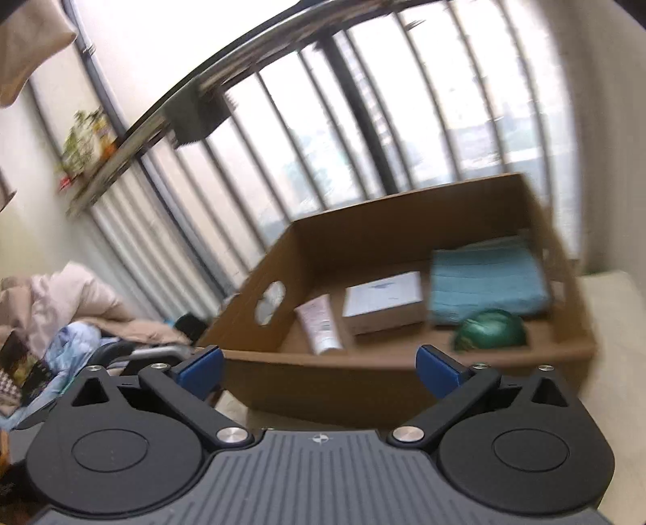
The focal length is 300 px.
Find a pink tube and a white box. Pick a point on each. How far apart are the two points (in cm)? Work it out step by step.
Pink tube: at (321, 323), depth ≈ 41.6 cm
White box: at (384, 309), depth ≈ 35.4 cm
Offset across the image ≈ 7.9 cm
Depth offset = 41.6 - 35.4 = 6.2 cm
Distance = √(offset across the image² + depth offset²) = √(7.9² + 6.2²) = 10.0 cm
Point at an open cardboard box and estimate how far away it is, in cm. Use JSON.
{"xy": [404, 376], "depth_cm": 19.5}
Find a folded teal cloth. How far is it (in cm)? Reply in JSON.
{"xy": [487, 279], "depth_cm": 33.6}
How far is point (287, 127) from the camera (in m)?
0.704
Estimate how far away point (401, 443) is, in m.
0.055
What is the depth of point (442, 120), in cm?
59.7
